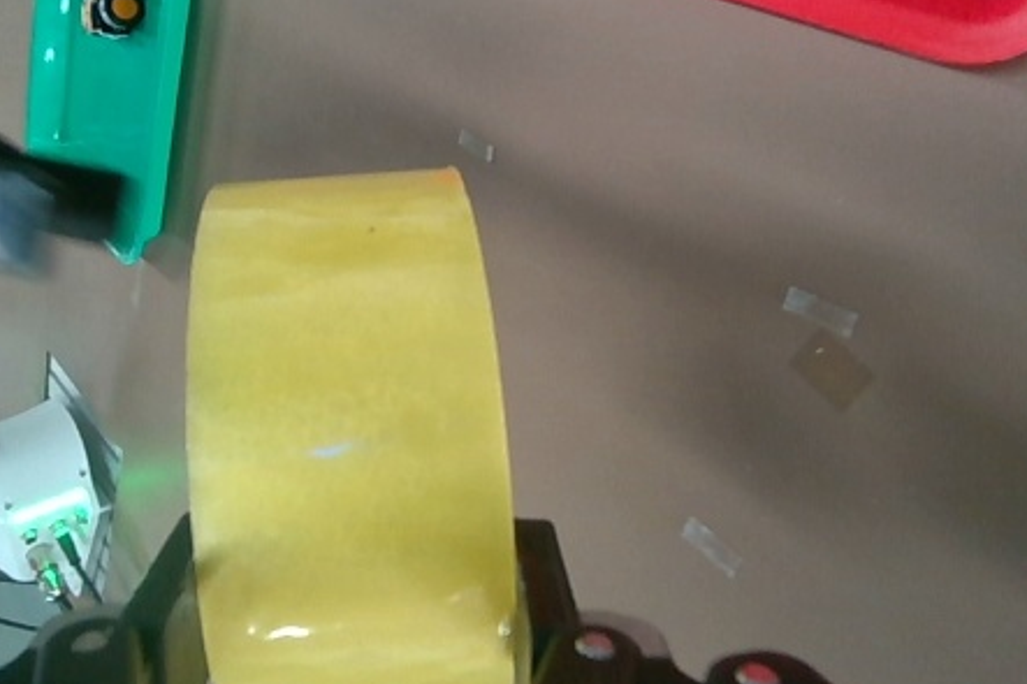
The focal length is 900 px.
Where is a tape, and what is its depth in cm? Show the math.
Position in the image: (351, 508)
Edge pixels: (190, 467), (505, 441)
Span in the image = sqrt((505 - 190)**2 + (467 - 441)**2) = 316 px
Physical span ~ 4.6 cm
Distance = focal length * physical span / span in the image = 900 * 4.6 / 316 = 13.1 cm
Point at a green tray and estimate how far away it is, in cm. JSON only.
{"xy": [105, 96], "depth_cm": 84.2}
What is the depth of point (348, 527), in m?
0.129
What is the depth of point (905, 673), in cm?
37.1
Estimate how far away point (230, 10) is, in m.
0.678
